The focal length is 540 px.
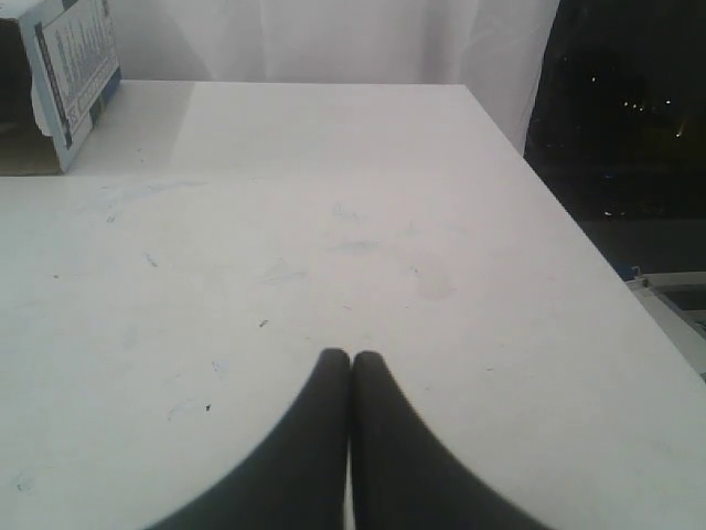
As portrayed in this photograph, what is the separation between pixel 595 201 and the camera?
171.1 centimetres

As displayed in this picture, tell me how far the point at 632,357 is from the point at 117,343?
302 millimetres

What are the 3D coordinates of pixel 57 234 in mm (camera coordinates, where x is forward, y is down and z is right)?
(412, -5, -221)

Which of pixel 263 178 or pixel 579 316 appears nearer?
pixel 579 316

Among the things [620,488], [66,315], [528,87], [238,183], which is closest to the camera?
[620,488]

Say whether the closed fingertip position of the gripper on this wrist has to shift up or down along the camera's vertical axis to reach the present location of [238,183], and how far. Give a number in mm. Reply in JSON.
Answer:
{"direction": "up", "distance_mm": 82}

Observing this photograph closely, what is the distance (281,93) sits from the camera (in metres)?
0.65

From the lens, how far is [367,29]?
0.72 meters

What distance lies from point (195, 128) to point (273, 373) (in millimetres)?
347

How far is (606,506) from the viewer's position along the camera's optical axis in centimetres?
24.6

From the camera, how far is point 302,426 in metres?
0.08

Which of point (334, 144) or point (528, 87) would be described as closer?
point (334, 144)

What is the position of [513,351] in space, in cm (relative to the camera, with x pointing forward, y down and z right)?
(32.1, 6.5, 9.5)

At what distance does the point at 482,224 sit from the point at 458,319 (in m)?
0.11

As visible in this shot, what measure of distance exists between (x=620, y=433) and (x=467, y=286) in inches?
4.98

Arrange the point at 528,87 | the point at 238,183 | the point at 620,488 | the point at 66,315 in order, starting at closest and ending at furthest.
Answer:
1. the point at 620,488
2. the point at 66,315
3. the point at 238,183
4. the point at 528,87

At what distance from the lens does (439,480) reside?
0.217ft

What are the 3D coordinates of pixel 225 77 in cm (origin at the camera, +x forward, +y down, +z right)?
(73.0, -21.8, -16.8)

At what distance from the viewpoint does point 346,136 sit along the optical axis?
55.9cm

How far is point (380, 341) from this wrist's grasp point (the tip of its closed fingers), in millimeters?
209

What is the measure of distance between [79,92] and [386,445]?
55.2 cm

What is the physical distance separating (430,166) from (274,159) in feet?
0.49

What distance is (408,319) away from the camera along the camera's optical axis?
342 millimetres

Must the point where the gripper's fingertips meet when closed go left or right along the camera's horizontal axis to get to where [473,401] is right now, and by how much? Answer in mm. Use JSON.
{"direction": "right", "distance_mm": 66}

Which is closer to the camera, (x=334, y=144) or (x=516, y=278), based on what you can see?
(x=516, y=278)

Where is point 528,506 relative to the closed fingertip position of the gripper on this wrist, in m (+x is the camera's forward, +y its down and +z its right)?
(0.126, 0.087, 0.080)

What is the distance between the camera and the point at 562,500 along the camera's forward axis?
0.25m
